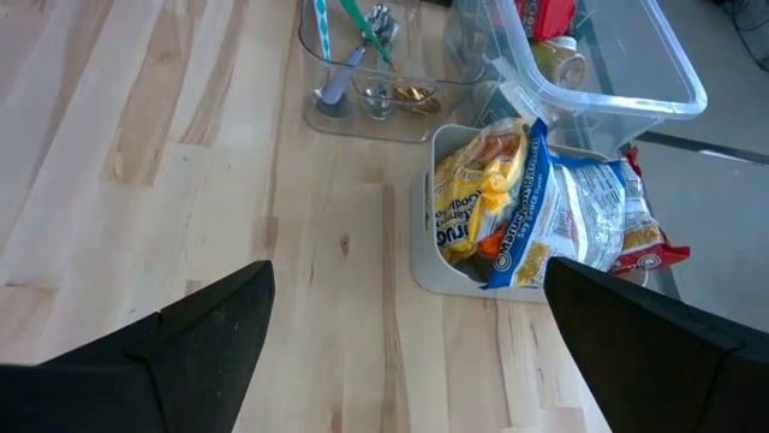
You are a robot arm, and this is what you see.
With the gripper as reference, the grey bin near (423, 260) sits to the right.
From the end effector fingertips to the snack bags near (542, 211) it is 21.3cm.
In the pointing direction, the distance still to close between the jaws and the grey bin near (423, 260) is 20.7cm.
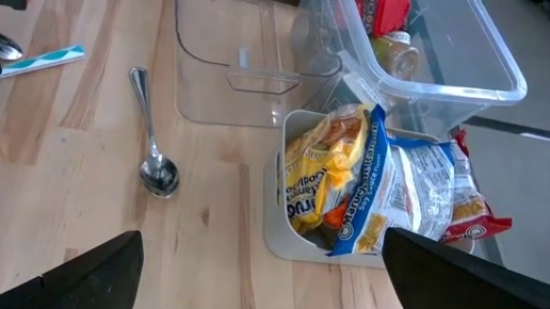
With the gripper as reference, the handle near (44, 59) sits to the left.
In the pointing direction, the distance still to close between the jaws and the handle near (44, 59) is 31.2cm.
